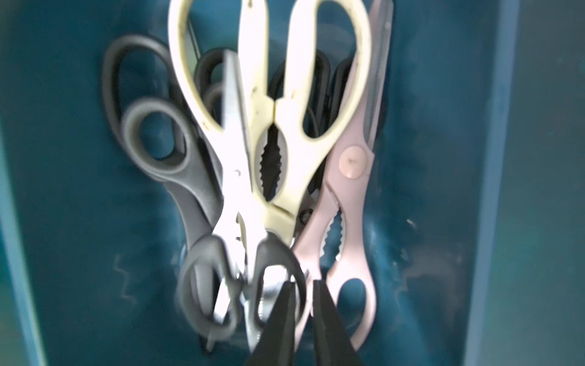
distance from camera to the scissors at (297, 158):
0.10 m.
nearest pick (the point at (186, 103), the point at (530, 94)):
The point at (186, 103).
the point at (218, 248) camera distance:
0.10 m.
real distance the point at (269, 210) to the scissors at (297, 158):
0.03 m.
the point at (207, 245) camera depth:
0.10 m.
